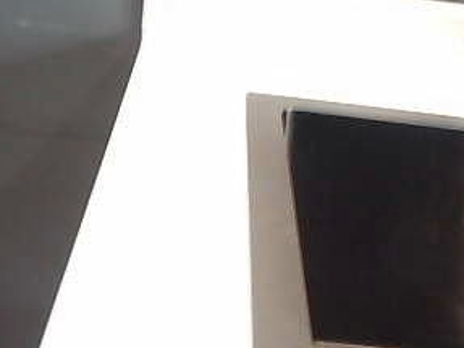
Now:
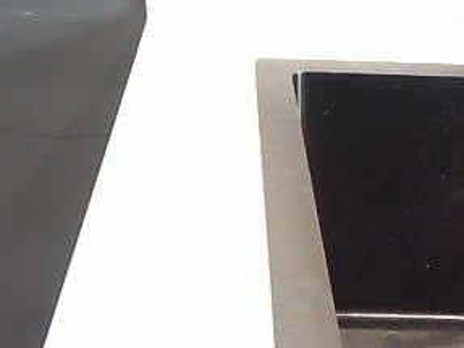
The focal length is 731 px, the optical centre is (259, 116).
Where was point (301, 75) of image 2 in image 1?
[290, 113]
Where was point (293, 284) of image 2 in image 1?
[275, 327]
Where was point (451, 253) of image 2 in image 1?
[419, 294]
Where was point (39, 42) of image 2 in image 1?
[33, 52]
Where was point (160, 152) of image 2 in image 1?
[152, 182]
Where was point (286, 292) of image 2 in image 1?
[269, 335]
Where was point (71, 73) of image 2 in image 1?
[62, 85]
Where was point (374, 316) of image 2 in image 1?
out of view
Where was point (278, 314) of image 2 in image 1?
out of view
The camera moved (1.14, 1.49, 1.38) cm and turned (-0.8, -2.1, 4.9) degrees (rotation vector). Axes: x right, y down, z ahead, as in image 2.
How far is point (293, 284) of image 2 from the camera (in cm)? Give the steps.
In image 1: (275, 327)
Lens distortion: small
With the camera's turn undone = (275, 327) rotated by (0.8, 2.1, -4.9) degrees = (319, 313)
Shift in y = 313 - 284 = 29 px
Pixels from centre = 313 - 116 = 197 px
Depth = (focal length · move down - pixels from centre · move ahead) / shift = (731 · 1.49 - 197 · 1.38) / 29 = (1089.19 - 271.86) / 29 = 817.33 / 29 = 28.2 cm
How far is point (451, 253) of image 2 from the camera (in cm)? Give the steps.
In image 1: (419, 294)
Lens distortion: small
With the camera's turn undone = (419, 294) rotated by (0.8, 2.1, -4.9) degrees = (461, 269)
Shift in y = 269 - 253 = 16 px
Pixels from centre = 269 - 116 = 153 px
Depth = (focal length · move down - pixels from centre · move ahead) / shift = (731 · 1.49 - 153 · 1.38) / 16 = (1089.19 - 211.14) / 16 = 878.05 / 16 = 54.9 cm
